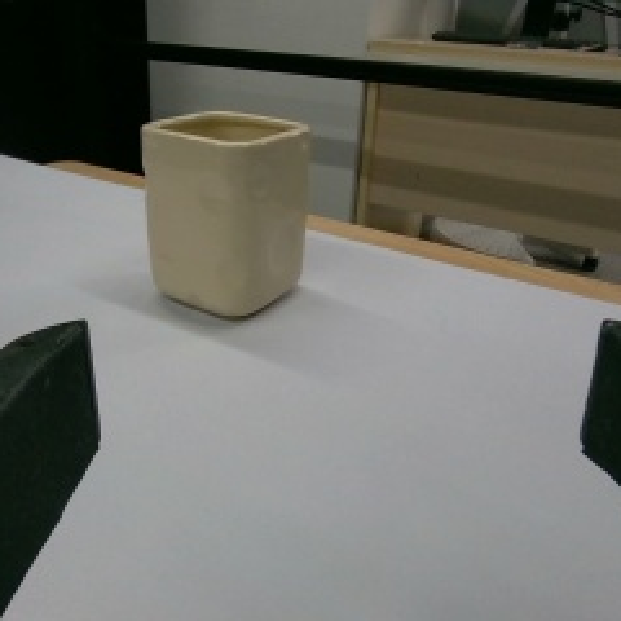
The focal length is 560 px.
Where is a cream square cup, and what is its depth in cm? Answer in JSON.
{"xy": [226, 159], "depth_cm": 28.9}
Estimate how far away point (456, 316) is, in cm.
35.8
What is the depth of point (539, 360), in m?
0.315
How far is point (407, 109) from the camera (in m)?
1.412
